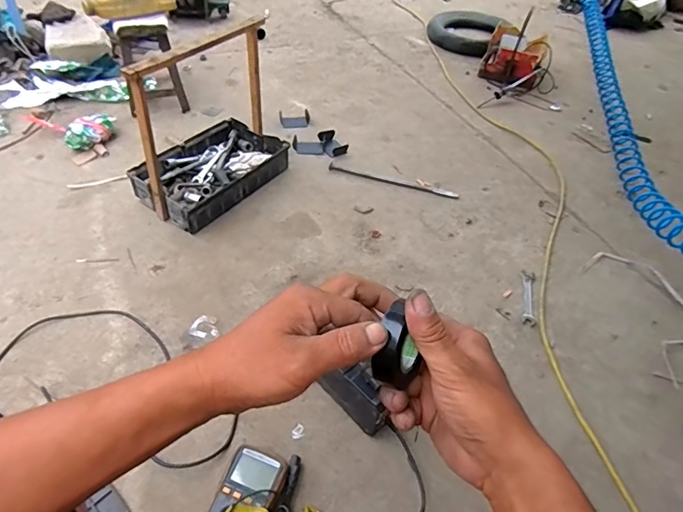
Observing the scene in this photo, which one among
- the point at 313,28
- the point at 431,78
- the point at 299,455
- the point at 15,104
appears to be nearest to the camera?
the point at 299,455

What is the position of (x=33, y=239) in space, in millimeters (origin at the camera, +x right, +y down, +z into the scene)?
(-638, -34, 959)

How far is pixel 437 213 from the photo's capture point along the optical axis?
1.10 metres

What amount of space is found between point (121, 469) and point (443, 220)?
3.033 feet

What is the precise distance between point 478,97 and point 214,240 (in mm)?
922

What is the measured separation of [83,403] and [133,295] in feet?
2.20

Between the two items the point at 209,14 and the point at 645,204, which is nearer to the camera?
the point at 645,204

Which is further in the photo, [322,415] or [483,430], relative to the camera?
[322,415]

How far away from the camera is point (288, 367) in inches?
10.96

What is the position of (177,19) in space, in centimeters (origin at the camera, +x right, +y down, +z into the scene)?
(-55.5, -79.9, 156.0)

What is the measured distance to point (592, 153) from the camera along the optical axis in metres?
1.25

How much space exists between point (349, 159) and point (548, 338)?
64.1 centimetres

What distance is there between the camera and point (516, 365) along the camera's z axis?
879 millimetres

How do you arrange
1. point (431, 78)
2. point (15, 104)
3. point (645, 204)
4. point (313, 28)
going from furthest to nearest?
1. point (313, 28)
2. point (431, 78)
3. point (15, 104)
4. point (645, 204)

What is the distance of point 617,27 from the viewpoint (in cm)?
169.6

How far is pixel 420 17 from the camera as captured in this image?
69.51 inches

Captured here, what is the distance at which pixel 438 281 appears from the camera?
977mm

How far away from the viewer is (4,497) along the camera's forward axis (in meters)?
0.24

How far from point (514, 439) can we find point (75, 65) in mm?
1475

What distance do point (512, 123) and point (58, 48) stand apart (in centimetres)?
130.0

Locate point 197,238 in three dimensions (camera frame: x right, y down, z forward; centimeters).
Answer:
(-31.0, -3.8, 99.5)

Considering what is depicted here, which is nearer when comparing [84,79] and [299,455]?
[299,455]

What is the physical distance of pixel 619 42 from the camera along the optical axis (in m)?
1.63
